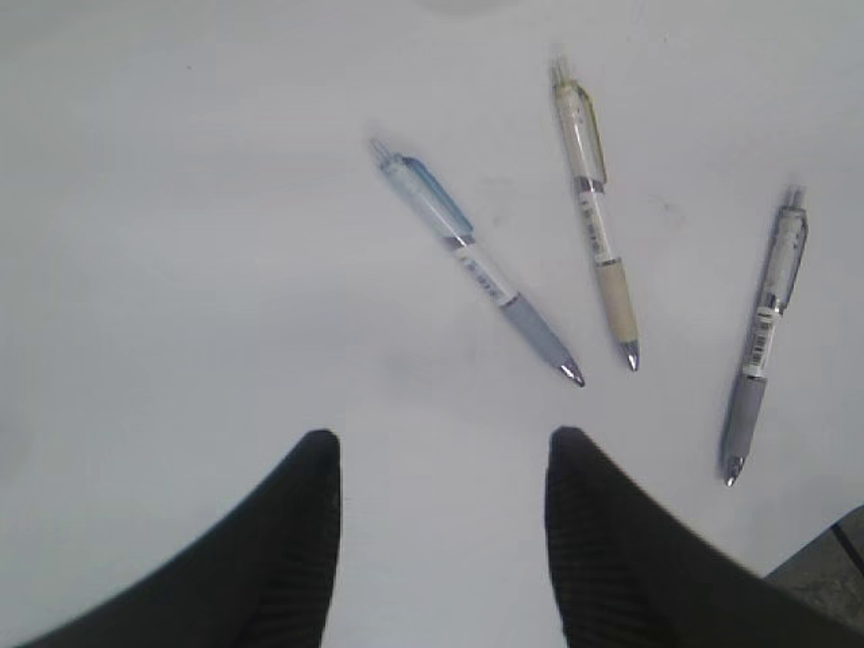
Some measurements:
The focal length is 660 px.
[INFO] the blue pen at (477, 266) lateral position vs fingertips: 1.6 cm to the right
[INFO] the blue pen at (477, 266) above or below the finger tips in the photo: above
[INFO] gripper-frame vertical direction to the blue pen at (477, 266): down
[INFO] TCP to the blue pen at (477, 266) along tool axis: 18.5 cm
